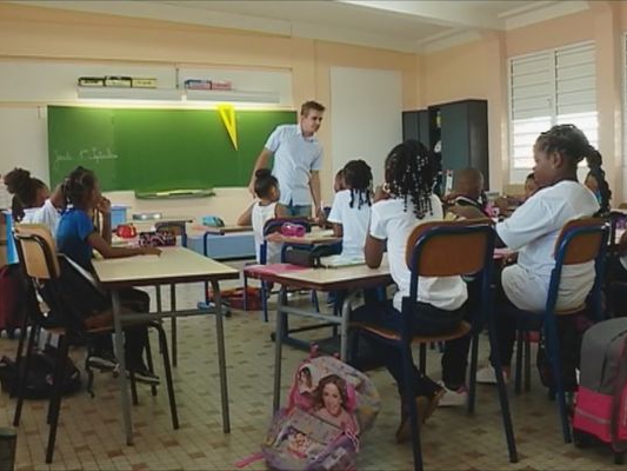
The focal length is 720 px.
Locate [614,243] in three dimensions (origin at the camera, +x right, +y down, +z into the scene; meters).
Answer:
(1.48, 0.04, 3.55)

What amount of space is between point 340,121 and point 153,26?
297cm

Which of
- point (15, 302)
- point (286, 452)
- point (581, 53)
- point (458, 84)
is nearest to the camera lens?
point (286, 452)

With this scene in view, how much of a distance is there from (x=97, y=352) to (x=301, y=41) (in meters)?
7.09

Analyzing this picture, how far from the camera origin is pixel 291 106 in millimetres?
10055

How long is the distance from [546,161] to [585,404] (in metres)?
1.05

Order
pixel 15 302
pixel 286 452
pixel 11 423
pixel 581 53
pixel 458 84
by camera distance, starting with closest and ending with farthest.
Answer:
1. pixel 286 452
2. pixel 11 423
3. pixel 15 302
4. pixel 581 53
5. pixel 458 84

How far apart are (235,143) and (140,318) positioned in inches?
277

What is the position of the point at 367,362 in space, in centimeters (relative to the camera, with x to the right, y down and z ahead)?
(24, 56, 320)

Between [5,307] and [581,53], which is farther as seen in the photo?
[581,53]

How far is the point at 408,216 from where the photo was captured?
2715 mm

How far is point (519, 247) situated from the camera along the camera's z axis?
2.97 metres

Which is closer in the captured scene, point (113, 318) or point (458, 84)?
point (113, 318)

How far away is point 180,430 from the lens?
9.79 feet

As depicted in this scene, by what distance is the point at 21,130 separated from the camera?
8.42 m

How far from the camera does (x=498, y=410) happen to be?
10.4 ft

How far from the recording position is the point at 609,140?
27.1 ft

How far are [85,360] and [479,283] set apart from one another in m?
2.30

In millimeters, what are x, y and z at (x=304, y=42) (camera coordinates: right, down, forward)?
(-131, -2689, 10094)

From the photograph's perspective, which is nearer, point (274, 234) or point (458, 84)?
point (274, 234)

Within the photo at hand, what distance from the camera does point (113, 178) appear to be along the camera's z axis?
896 centimetres

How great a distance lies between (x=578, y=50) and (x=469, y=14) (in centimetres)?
140

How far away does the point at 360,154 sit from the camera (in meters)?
10.8
